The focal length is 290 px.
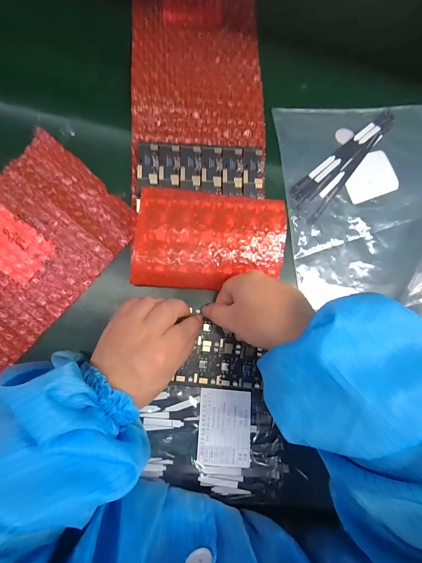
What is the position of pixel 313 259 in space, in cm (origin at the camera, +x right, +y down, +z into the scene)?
(11.0, -2.4, 31.6)

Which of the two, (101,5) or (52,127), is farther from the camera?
(101,5)

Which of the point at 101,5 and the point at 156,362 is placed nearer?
the point at 156,362

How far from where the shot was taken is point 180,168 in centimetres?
30.0

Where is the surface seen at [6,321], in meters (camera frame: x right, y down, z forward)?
(-0.193, 0.038, 0.262)

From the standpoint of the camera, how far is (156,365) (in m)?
0.23

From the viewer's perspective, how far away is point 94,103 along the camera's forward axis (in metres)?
0.49

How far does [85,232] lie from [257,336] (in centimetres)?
19.3

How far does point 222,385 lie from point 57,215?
0.24 metres

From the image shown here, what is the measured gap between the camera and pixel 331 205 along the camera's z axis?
1.058 feet

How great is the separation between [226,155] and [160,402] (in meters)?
0.26

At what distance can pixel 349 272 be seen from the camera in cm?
31.8

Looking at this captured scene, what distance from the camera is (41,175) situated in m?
0.28

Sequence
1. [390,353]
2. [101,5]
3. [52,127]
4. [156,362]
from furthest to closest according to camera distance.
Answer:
[101,5]
[52,127]
[156,362]
[390,353]

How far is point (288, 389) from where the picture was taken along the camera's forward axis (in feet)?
0.66

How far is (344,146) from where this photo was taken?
0.33 metres

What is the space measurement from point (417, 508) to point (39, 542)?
0.23 m

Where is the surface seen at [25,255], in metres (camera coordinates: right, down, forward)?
(-0.182, -0.025, 0.272)

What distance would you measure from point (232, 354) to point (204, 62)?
12.77 inches

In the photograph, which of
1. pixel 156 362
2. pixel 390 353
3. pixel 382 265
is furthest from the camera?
pixel 382 265

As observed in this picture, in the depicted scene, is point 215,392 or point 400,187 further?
point 400,187

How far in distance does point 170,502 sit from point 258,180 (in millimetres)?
306

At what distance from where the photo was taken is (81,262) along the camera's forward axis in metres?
0.28
